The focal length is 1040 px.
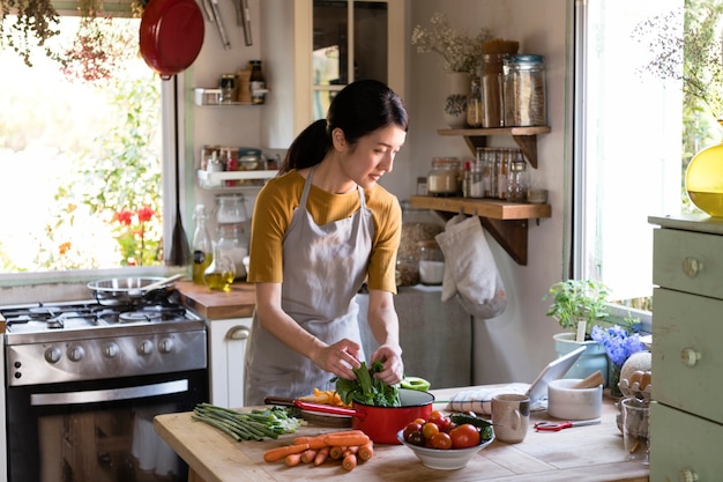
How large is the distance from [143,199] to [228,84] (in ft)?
2.19

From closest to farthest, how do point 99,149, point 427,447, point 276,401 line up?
point 427,447 < point 276,401 < point 99,149

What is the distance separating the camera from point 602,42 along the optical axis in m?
3.58

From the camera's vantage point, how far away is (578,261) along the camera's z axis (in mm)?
3709

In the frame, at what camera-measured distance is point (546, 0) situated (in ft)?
12.4

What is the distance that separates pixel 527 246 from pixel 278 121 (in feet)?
4.17

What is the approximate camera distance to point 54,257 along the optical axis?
4652 mm

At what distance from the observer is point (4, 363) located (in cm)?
381

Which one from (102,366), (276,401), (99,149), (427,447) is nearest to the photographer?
(427,447)

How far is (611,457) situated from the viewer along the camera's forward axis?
2471 mm

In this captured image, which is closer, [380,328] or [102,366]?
[380,328]

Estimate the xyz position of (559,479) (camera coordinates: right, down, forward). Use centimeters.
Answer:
(43, 52, 229)

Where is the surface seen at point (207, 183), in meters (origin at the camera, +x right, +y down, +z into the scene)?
(-0.69, -0.26, 4.64)

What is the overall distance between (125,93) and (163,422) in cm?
236

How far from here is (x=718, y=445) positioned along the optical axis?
7.30 feet

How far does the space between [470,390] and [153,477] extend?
5.41 feet

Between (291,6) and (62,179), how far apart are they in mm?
1314

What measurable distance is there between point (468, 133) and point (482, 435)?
71.6 inches

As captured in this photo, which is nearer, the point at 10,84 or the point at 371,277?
the point at 371,277

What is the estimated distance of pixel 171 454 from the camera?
410cm

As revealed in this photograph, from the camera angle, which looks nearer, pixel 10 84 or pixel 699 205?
pixel 699 205

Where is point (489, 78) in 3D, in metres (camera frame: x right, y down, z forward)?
(0.47, -0.60, 3.83)

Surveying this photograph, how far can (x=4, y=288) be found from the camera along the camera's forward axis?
14.8 ft
